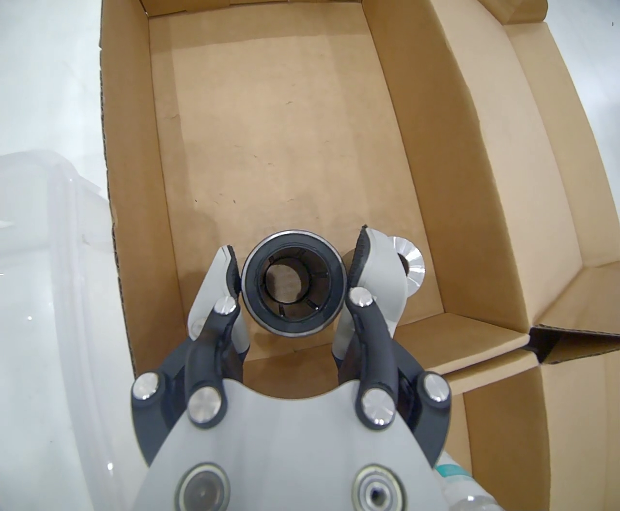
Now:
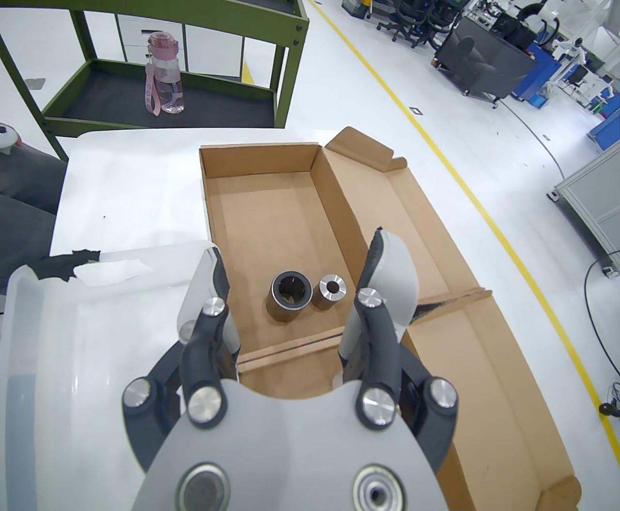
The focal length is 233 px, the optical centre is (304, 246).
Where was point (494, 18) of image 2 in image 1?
out of view
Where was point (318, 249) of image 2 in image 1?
[367, 171]
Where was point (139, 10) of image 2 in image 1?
out of view
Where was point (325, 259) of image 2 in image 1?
[379, 192]
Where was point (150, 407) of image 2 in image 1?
on the gripper
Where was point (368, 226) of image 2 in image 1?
[494, 125]
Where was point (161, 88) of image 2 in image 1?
out of view
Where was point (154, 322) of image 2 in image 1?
[58, 302]
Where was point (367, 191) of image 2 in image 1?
[485, 47]
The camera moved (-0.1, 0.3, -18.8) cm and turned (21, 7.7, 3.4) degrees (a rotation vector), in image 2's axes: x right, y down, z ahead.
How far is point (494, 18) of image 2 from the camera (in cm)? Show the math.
In image 1: out of view, so can't triangulate
Estimated depth ≈ 240.6 cm
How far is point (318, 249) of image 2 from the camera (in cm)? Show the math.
In image 1: (367, 171)
Lens distortion: small
Corrected for the turn = (367, 171) rotated by (-21, -7.7, -3.4) degrees = (330, 257)
Disparity in x = 330 - 318 = 12 px
Pixels from centre = 330 - 304 = 26 px
Depth = (focal length × move right - pixels from centre × move ahead) / disparity = (233 × (-0.1) - 26 × (-18.8)) / 12 = (-23.3 - (-488.8)) / 12 = 465.5 / 12 = 38.8 cm
